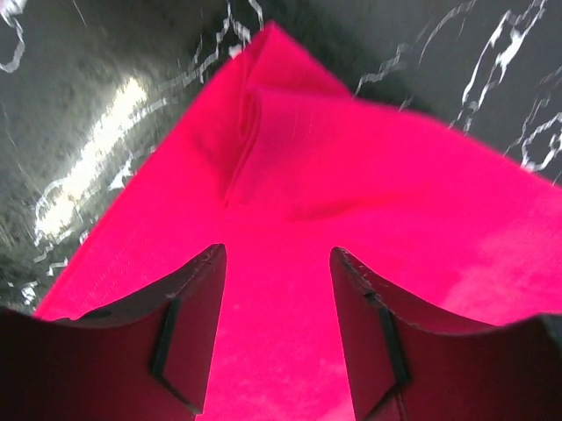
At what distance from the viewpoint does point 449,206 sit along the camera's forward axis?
0.19 metres

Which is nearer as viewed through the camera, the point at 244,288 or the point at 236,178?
the point at 236,178

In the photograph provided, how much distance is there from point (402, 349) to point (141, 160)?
0.14 meters

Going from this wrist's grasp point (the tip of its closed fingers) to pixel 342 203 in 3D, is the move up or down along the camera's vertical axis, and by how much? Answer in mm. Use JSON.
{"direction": "up", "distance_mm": 25}

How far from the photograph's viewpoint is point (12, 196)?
156 millimetres

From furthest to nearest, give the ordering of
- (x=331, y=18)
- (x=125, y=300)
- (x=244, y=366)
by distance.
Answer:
(x=244, y=366), (x=331, y=18), (x=125, y=300)

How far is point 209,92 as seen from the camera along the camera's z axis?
15.5 centimetres

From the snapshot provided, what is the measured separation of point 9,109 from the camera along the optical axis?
14.4 cm

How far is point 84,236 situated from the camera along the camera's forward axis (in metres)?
0.17

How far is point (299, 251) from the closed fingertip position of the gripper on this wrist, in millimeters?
42

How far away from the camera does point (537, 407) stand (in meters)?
0.04

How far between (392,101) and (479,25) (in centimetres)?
5.5

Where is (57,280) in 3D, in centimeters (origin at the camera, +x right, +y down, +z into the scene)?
(-11.5, 3.4, 17.4)

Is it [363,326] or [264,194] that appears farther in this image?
[264,194]

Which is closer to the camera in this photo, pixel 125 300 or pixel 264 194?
pixel 125 300

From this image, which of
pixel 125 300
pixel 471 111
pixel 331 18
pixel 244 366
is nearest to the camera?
pixel 125 300

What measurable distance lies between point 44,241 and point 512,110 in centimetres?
25.3

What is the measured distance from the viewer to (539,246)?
0.21 metres

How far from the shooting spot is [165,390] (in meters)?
0.08

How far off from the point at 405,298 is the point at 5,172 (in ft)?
0.57

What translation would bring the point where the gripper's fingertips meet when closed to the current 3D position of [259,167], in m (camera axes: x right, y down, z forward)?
(-0.009, -0.042, 0.019)

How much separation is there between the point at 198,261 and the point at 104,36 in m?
0.10

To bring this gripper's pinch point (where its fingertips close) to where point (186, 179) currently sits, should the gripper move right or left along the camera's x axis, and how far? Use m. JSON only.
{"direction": "left", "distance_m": 0.044}

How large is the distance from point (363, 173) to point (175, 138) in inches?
3.79

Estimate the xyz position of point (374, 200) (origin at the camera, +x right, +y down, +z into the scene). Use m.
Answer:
(0.050, -0.007, 0.186)

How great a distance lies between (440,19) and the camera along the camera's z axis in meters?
0.16

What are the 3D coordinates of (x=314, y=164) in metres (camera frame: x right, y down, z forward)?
(0.016, -0.025, 0.174)
